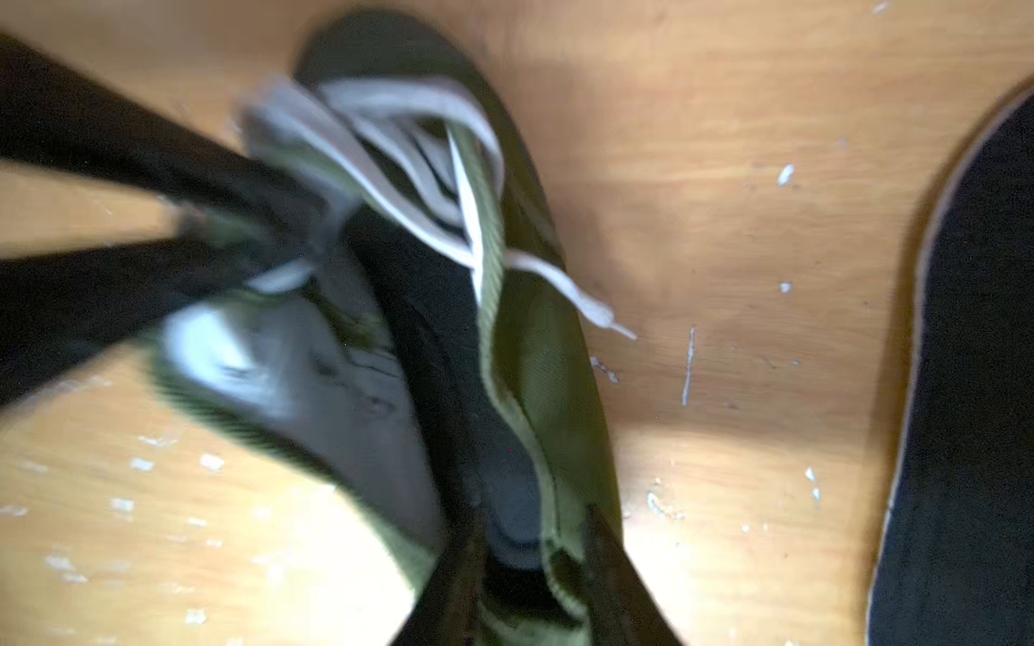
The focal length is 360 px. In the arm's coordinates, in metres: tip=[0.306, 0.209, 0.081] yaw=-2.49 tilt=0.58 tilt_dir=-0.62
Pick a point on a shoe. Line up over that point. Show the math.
Shoe: pixel (949, 510)
Where the gripper would land: (552, 453)
Gap right in the picture ~ 0.147 m
Gap up in the picture ~ -0.010 m
Picture right, in the arm's axes = (cos(yaw), sin(yaw)) = (cos(-2.49), sin(-2.49)) = (-0.795, -0.606)
Picture up, in the arm's axes = (-sin(yaw), cos(yaw)) = (0.606, -0.795)
Move = gap right * picture right + gap up * picture up = 0.147 * (-0.795, -0.606) + (-0.010) * (0.606, -0.795) = (-0.123, -0.081) m
Target = tip + move = (0.306, 0.209) + (-0.123, -0.081) = (0.183, 0.128) m
Length of the move = sqrt((-0.123)**2 + (-0.081)**2) = 0.147 m
Lined up before moving (within 0.02 m)? 0.147 >= 0.02, so no
